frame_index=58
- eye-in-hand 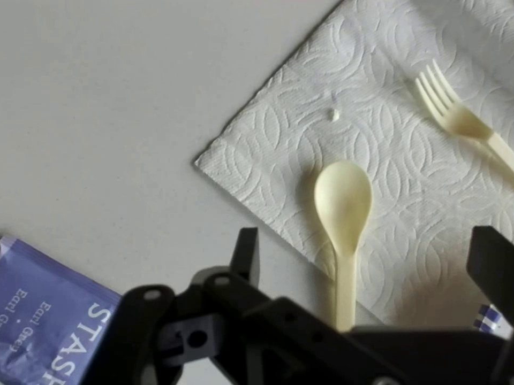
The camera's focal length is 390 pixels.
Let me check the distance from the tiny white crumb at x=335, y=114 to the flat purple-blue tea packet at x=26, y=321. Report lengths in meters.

About 0.200 m.

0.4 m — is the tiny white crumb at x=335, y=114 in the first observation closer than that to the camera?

Yes.

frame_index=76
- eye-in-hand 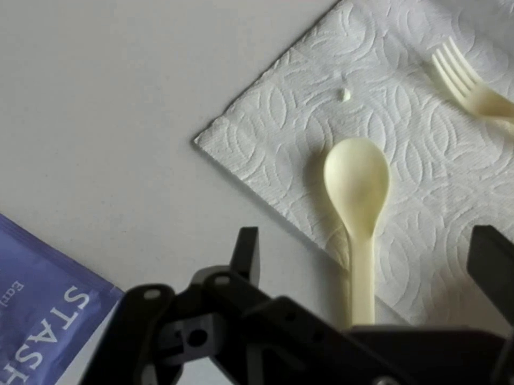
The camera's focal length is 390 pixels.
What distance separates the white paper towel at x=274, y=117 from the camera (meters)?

I'd say 0.219 m.

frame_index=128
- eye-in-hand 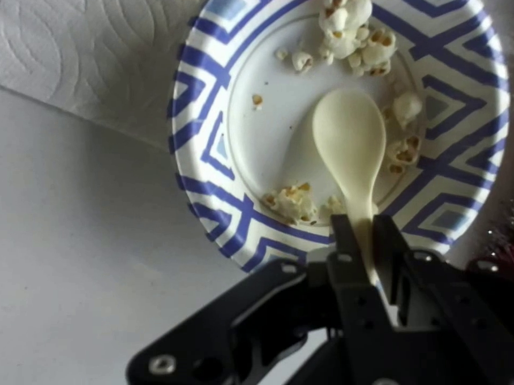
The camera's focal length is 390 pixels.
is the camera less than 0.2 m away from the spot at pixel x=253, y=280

Yes.

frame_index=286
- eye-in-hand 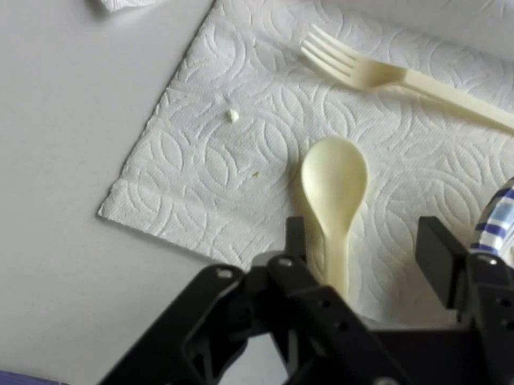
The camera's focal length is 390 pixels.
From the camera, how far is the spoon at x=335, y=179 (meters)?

Roughly 0.210 m from the viewpoint.

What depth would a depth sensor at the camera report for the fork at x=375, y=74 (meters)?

The camera is 0.229 m from the fork at x=375, y=74.

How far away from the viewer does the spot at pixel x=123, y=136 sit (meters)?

Approximately 0.226 m.

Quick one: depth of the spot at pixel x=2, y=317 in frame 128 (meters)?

Close to 0.183 m.

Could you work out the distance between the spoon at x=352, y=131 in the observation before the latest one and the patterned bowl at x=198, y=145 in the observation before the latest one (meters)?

Just about 0.075 m.

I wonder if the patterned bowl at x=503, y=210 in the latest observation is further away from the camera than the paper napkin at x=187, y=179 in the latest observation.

No.

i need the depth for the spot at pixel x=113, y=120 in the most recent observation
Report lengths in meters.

Around 0.230 m.

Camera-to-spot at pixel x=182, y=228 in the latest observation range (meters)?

That's 0.209 m.

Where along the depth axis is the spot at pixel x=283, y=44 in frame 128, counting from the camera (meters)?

Close to 0.178 m.

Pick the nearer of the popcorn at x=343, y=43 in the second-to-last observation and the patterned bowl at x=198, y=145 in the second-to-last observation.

The patterned bowl is closer to the camera.

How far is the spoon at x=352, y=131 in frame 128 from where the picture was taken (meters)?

It's about 0.180 m away.

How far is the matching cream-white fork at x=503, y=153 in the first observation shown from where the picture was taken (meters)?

Close to 0.242 m.

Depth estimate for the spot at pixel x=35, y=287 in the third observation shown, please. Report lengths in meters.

About 0.183 m.

